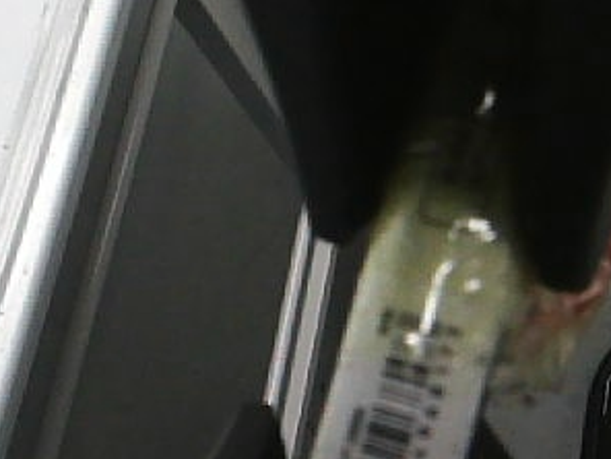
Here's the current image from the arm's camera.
The depth of pixel x=492, y=331 is 9.0 cm.
From the viewpoint of this photo, pixel x=347, y=189 is 9.4 cm away.
Between pixel x=500, y=129 and pixel x=347, y=189, the distance is 1.5 cm.
In camera coordinates, pixel x=508, y=298 has a depth of 9.1 cm.
From the viewpoint of this photo, pixel x=347, y=118 is 8.8 cm away.
Taking depth into account, pixel x=508, y=298 and pixel x=413, y=52 are 2.4 cm apart.
Taking depth into account, pixel x=492, y=331 and pixel x=347, y=118 are 2.3 cm apart.
